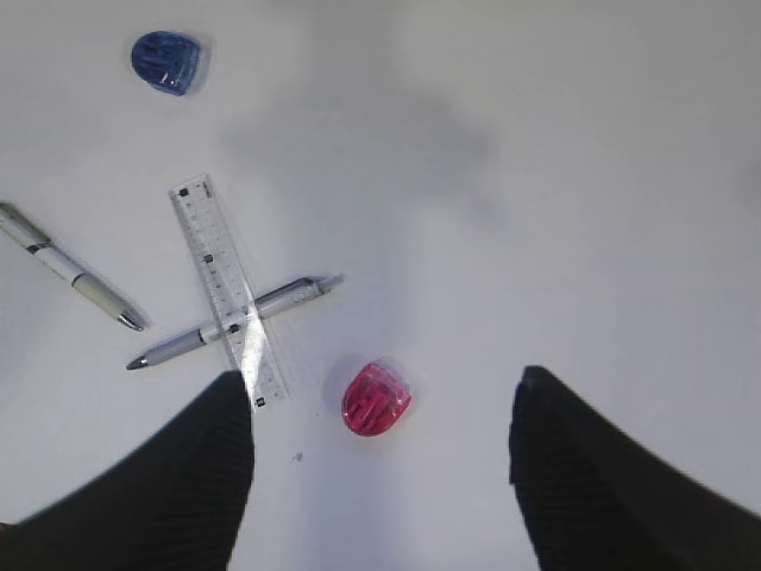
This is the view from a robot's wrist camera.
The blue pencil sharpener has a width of 4.2cm.
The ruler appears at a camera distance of 38.7cm.
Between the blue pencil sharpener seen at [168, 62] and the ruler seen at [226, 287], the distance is 15.3cm.
